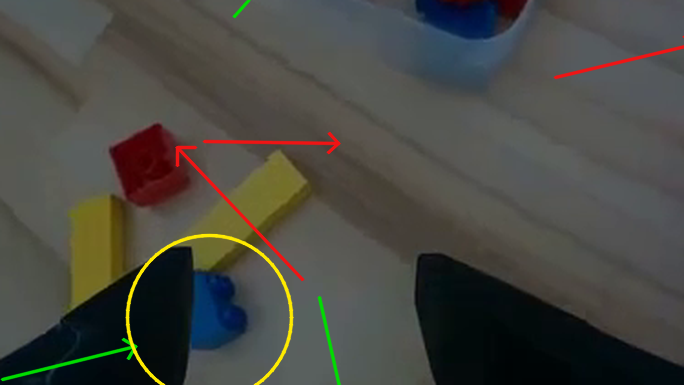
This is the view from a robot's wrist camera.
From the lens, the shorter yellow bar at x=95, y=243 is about 0.298 m away.
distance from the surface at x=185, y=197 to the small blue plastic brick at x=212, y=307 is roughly 0.075 m
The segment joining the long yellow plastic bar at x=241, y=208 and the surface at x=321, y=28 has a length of 0.112 m.
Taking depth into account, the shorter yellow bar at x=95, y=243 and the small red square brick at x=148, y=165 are 0.050 m apart.
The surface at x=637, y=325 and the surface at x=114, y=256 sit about 0.243 m from each other.
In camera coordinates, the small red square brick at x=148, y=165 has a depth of 0.304 m.
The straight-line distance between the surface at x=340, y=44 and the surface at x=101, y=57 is 0.149 m.
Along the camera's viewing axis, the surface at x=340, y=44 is 0.322 m out.
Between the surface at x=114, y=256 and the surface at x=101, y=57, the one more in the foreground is the surface at x=114, y=256.
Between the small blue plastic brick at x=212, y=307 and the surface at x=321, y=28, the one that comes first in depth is the small blue plastic brick at x=212, y=307.
